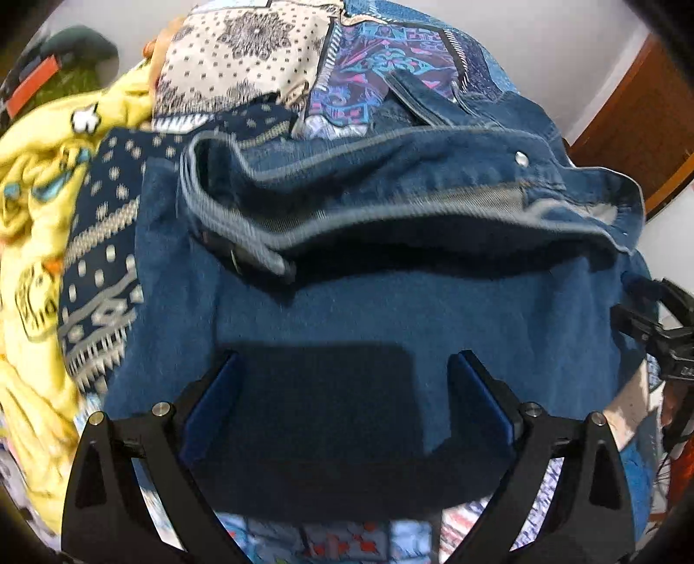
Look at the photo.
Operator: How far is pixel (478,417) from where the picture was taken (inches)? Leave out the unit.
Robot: 3.1
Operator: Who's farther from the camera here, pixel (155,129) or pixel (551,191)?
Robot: pixel (155,129)
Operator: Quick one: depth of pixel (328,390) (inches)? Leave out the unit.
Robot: 4.0
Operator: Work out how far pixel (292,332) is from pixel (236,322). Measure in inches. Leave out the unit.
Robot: 1.0
